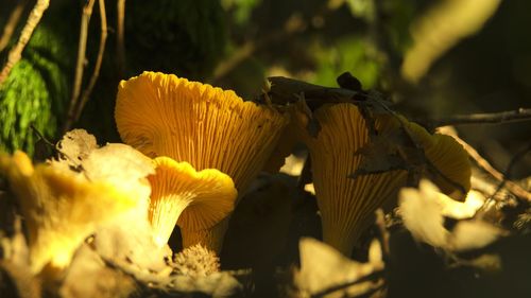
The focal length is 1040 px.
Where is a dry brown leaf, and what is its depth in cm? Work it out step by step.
Position in the image: (432, 221)
Endpoints: (399, 199), (490, 243)
Apparent span = √((490 − 399)² + (243 − 199)²) = 101 px
Real span ≈ 3.2 cm
Depth = focal length × real span / apparent span = 1040 × 3.2 / 101 = 33.0 cm
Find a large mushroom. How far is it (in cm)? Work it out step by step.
Position in the image: (198, 125)
Endpoints: (117, 98), (270, 151)
Apparent span = √((270 − 117)² + (151 − 98)²) = 162 px
Real span ≈ 5.4 cm
Depth = focal length × real span / apparent span = 1040 × 5.4 / 162 = 34.7 cm
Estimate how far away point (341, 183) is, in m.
0.350
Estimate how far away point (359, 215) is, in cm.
35.0
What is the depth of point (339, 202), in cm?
35.1
